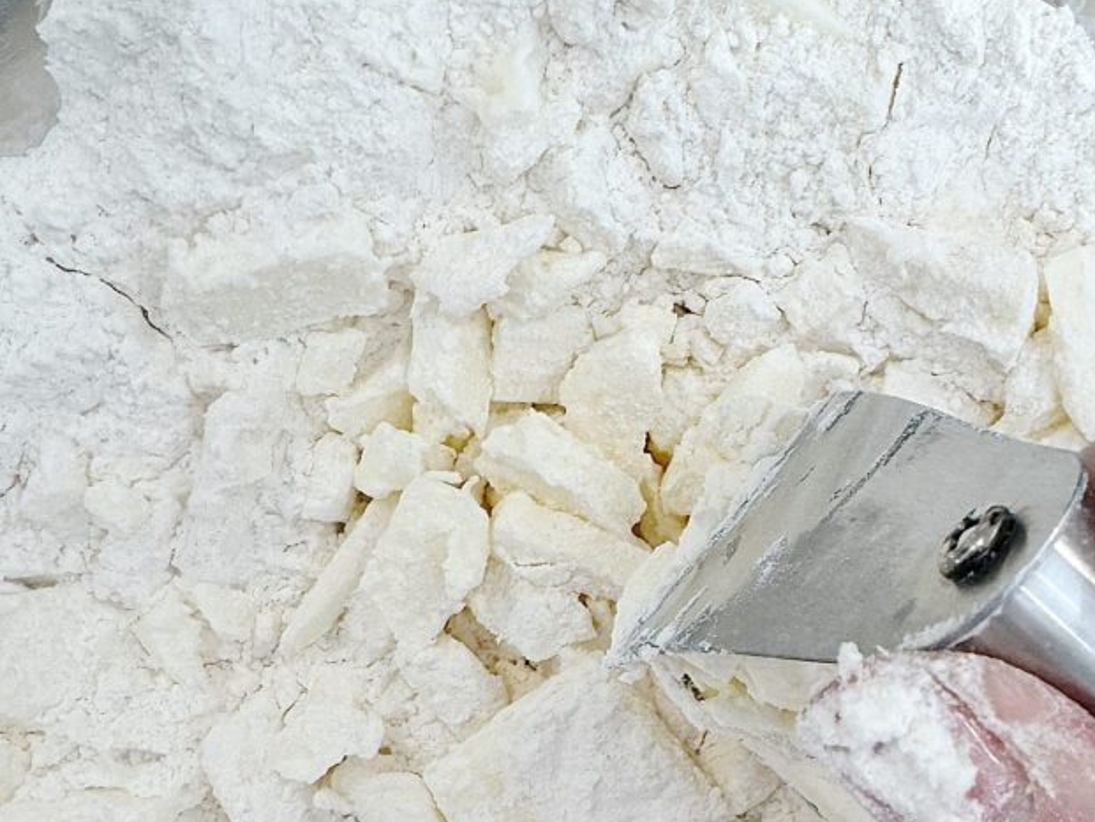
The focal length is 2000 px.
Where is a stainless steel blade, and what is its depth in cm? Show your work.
Location: (863, 540)
Edges: (625, 648), (1069, 452)
Size in the image = √((1069 − 625)² + (648 − 452)²) = 485 px
Actual size ≈ 4.8 cm
Distance from the camera = focal length × actual size ÷ size in the image = 2000 × 4.8 ÷ 485 = 19.8 cm
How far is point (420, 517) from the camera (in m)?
0.237
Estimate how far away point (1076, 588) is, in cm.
18.4
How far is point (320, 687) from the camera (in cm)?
24.4
